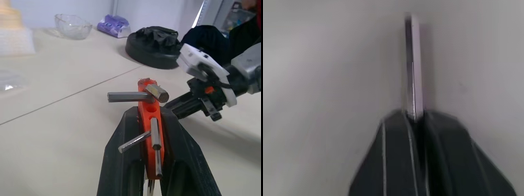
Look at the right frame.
The actual distance between the point at [509, 134] and the loose hex key at [411, 68] is close to four centimetres.
In this image, the depth of the point at [300, 156] is roughly nine centimetres.
Between the point at [402, 175] and the loose hex key at [411, 68], the one that comes first in depth is the point at [402, 175].
The distance from the camera to the point at [509, 134] is ten centimetres.
Of the point at [342, 92] and the point at [435, 148], the one sitting further away is the point at [342, 92].
The distance between the lens and the point at [357, 56] is ten centimetres.
